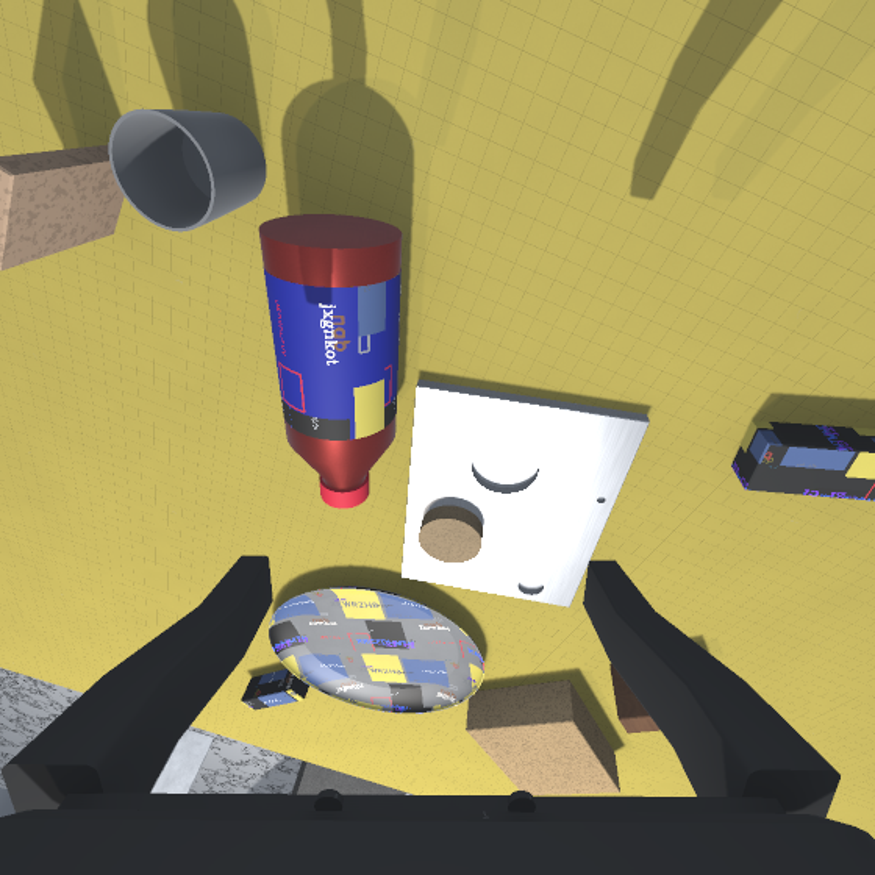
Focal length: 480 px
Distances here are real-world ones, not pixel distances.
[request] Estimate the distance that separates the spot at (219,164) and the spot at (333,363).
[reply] ~3.4 in
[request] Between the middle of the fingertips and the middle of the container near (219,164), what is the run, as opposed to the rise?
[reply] ~6.4 in
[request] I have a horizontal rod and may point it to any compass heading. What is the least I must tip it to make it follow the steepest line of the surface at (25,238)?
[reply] ~90°
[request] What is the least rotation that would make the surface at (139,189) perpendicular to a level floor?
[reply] ~1°
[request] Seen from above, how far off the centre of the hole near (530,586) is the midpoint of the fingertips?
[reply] ~6.7 in
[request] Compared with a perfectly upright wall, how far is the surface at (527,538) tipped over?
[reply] ~90°
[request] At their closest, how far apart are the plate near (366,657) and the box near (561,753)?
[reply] ~0.3 in
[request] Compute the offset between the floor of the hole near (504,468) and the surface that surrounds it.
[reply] ~0.2 in
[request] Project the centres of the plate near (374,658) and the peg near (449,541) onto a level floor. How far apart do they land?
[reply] ~7.2 in
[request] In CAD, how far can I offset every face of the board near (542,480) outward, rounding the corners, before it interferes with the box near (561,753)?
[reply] ~4.6 in
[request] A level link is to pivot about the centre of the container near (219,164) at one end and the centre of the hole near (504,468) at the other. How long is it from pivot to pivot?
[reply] ~8.6 in
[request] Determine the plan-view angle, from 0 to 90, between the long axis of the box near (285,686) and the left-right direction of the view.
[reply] ~33°
